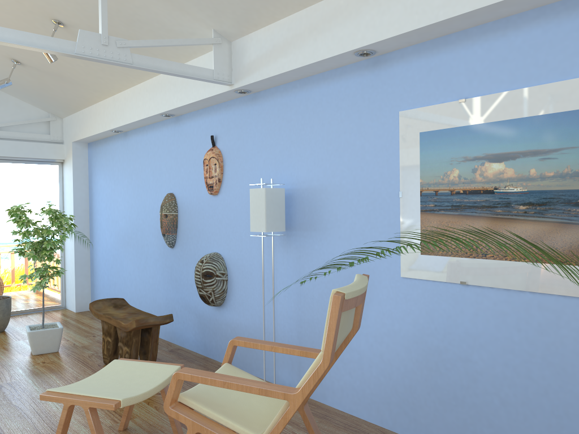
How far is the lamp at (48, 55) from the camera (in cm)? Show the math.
Edges: (56, 20), (48, 62)
True span ≈ 36.2 cm
Apparent span = √((56 − 48)² + (62 − 20)²) = 43 px
Focal length ≈ 500 px
Depth = focal length × true span ÷ apparent span = 500 × 36.2 ÷ 43 = 420.9 cm
